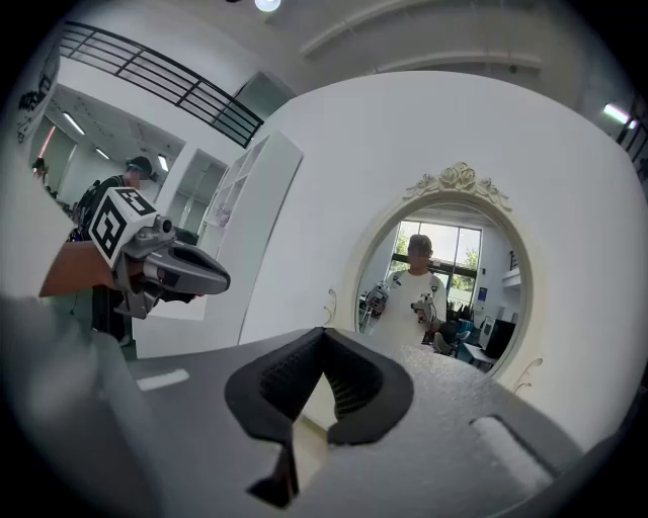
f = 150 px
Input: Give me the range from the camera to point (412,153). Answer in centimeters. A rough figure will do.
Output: 42 centimeters
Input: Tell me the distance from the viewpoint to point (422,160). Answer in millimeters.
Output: 397 millimeters
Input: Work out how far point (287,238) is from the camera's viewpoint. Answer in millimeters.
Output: 747 millimeters
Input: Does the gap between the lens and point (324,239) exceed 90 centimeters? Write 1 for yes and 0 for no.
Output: 0
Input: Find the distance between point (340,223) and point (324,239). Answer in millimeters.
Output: 89 millimeters
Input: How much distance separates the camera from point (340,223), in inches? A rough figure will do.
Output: 22 inches
